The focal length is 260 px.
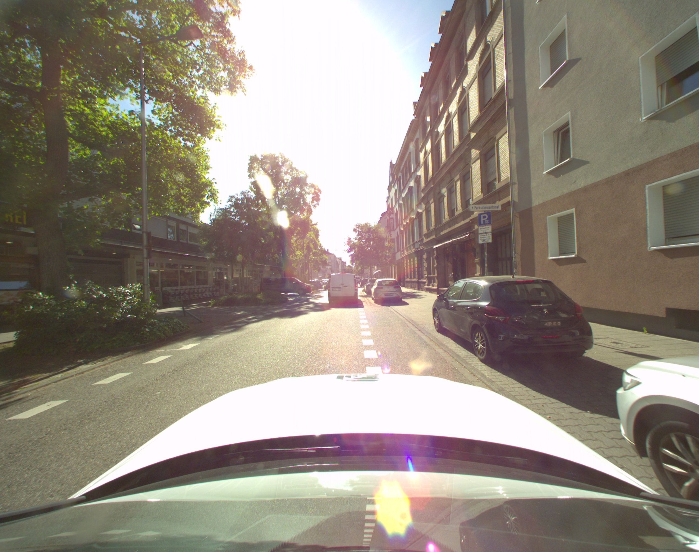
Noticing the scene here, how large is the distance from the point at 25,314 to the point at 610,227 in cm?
1431

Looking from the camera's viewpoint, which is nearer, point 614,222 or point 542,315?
point 542,315

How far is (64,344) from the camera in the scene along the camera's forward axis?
6127 millimetres

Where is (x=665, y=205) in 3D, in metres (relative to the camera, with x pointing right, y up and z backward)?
(6.73, 1.47, -5.67)

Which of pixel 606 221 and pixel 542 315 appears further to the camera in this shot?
pixel 606 221

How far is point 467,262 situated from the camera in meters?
16.5

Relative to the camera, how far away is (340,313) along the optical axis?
11.1 m

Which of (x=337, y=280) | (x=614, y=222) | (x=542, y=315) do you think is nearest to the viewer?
(x=542, y=315)

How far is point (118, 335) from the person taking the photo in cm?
651

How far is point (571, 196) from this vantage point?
769cm

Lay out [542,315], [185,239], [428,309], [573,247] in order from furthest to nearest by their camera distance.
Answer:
[185,239], [428,309], [573,247], [542,315]

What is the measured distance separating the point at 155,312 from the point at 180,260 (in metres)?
17.5

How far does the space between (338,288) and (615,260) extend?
12.0 m

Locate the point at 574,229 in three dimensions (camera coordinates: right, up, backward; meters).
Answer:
(6.45, 1.30, -7.66)

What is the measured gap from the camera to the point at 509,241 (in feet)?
40.8

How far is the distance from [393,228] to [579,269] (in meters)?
35.0

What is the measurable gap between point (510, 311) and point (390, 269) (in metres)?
44.4

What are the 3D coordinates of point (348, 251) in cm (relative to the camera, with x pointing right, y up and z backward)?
(-74, 268, -3069)

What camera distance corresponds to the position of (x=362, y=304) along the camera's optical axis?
15.5 meters

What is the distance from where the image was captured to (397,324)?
8.48 meters

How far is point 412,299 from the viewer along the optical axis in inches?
680

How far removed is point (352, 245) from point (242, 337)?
23.2 metres

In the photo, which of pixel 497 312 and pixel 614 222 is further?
pixel 614 222
